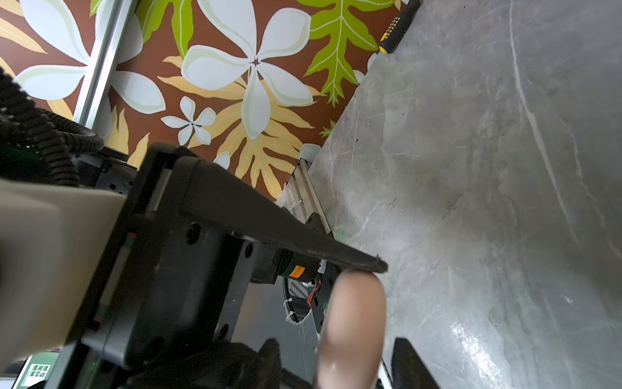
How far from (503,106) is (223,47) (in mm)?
487

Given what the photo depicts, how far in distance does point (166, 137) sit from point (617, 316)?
684 mm

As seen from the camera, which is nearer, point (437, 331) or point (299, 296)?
point (437, 331)

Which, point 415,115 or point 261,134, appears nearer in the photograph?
point 415,115

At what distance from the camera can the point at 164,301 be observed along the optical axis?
10.5cm

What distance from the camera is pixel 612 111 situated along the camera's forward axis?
0.622 ft

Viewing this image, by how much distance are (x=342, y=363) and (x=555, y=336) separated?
0.606ft

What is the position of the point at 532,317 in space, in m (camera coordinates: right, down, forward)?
(0.164, 0.084, 0.189)

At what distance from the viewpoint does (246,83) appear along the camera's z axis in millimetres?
581

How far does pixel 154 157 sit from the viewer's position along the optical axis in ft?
0.38

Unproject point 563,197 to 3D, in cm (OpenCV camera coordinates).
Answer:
(19.5, 0.3, 19.7)

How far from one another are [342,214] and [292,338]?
0.669 feet

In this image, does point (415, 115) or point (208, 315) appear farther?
point (415, 115)

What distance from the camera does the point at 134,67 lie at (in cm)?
52.6

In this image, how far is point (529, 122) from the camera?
0.24 m

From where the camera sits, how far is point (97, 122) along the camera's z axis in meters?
0.55

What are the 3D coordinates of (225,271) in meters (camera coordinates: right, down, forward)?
(-0.042, 0.036, 0.141)

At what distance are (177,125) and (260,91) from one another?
7.21 inches

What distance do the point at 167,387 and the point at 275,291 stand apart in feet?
1.56

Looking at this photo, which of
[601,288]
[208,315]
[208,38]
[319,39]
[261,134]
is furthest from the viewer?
[261,134]

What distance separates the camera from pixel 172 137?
0.60m

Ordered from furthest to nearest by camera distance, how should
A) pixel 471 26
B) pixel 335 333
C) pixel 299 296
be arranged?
pixel 299 296 > pixel 471 26 > pixel 335 333

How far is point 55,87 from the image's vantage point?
0.52 meters
